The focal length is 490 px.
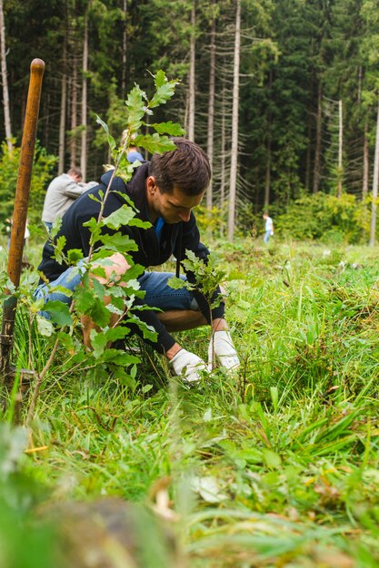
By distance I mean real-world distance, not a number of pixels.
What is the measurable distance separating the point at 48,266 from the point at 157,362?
79 cm

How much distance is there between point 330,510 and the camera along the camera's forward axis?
1201mm

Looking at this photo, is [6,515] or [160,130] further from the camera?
[160,130]

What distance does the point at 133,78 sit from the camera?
24031 millimetres

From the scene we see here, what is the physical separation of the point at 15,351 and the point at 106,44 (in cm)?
2300

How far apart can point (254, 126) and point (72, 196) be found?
81.7 ft

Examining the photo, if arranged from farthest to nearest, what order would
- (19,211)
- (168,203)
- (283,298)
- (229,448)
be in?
(283,298) → (168,203) → (19,211) → (229,448)

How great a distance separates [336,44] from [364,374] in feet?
98.9

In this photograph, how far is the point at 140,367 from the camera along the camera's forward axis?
265 centimetres

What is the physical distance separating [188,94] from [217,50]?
379cm

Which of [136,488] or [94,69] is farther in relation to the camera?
[94,69]

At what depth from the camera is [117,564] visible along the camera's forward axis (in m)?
0.51

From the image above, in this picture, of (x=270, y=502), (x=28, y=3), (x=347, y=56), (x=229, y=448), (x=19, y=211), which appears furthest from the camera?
(x=347, y=56)

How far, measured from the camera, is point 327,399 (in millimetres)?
2043

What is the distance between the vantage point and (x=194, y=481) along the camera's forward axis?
1.25 m

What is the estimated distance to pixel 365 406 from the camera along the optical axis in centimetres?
184

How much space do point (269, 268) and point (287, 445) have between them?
134 inches

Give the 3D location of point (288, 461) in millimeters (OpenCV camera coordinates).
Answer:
(291, 521, 1426)

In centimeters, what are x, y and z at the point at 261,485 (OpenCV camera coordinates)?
(19, 52, 125)

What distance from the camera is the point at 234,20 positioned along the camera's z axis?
66.6 feet

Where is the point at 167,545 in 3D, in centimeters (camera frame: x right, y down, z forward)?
(-3, 32, 60)

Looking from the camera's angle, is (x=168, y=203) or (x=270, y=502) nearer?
(x=270, y=502)

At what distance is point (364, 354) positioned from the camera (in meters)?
2.30
